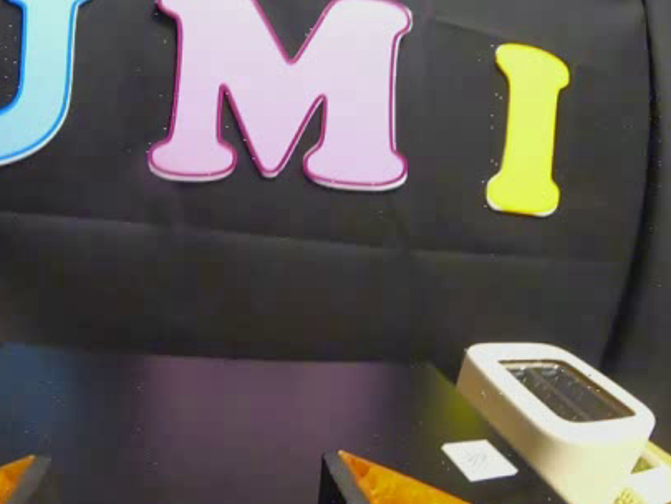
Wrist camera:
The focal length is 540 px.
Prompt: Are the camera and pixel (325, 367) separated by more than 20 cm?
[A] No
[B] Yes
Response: B

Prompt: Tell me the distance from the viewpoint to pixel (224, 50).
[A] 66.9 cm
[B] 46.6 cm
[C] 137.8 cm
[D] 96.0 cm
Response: A

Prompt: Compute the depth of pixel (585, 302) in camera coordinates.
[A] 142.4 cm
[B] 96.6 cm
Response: B

